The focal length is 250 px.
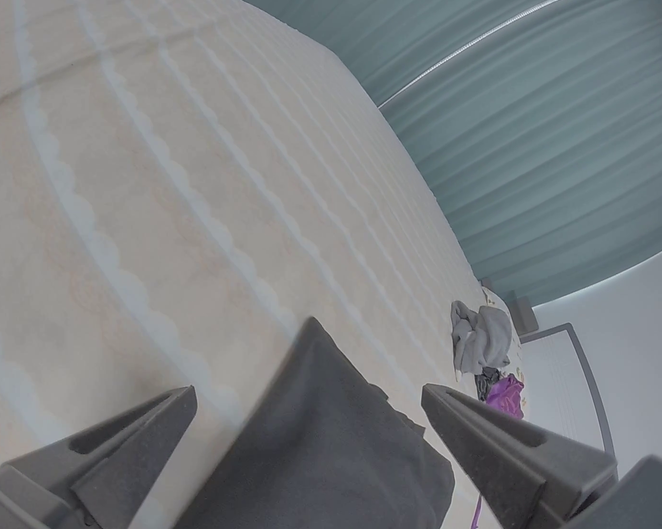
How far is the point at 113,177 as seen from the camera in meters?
0.120

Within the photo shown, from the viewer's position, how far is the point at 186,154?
17.3cm

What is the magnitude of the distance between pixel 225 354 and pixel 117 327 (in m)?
0.065

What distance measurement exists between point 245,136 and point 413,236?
0.429 metres

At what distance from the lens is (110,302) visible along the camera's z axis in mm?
99

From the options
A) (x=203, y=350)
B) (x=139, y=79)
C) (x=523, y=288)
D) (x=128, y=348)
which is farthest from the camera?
(x=523, y=288)

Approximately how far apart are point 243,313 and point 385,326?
0.638 ft

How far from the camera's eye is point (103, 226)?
10.8cm

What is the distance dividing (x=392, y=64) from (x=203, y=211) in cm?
160.0

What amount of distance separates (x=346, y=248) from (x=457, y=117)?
1429 mm

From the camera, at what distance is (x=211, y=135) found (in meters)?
0.201

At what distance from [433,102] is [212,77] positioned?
1427 mm

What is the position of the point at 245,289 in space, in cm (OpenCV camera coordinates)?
(-6.1, 1.8, 17.1)

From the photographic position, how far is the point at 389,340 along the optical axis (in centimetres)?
29.7

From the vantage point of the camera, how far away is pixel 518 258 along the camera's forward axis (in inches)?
56.97

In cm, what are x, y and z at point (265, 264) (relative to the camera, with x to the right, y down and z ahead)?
(-5.3, 0.0, 19.4)

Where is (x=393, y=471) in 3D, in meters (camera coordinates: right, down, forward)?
(0.064, 0.195, 0.190)

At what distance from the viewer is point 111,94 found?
13.0 cm

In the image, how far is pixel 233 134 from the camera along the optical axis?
0.225 metres

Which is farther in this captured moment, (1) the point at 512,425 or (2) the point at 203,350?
(2) the point at 203,350

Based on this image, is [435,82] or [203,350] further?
[435,82]

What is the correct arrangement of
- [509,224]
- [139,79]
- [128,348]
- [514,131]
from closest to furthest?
[128,348]
[139,79]
[514,131]
[509,224]

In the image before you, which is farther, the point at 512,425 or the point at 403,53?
the point at 403,53
